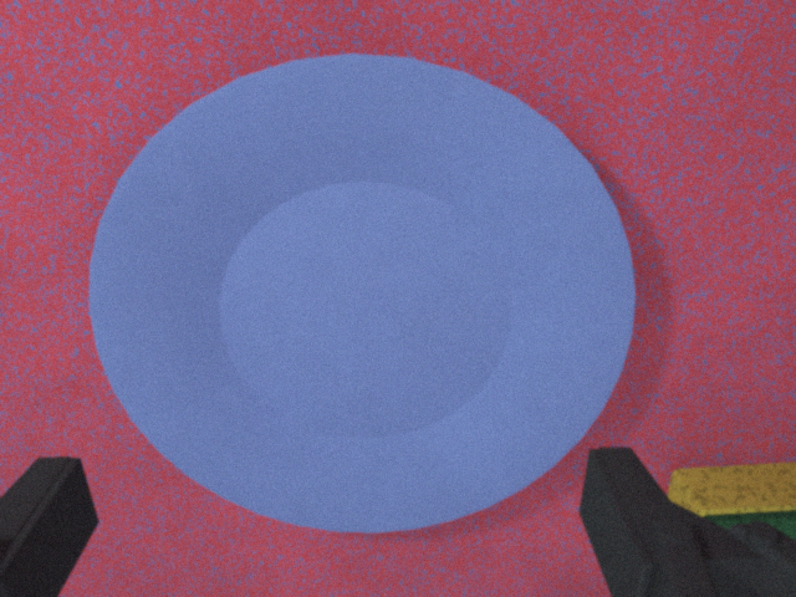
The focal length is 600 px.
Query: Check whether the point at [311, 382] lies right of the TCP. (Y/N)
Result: N
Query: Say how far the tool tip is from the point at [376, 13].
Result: 154 mm
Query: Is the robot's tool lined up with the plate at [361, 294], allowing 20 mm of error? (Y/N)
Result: Y
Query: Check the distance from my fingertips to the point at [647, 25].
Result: 182 mm
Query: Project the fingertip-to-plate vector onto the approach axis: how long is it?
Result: 119 mm
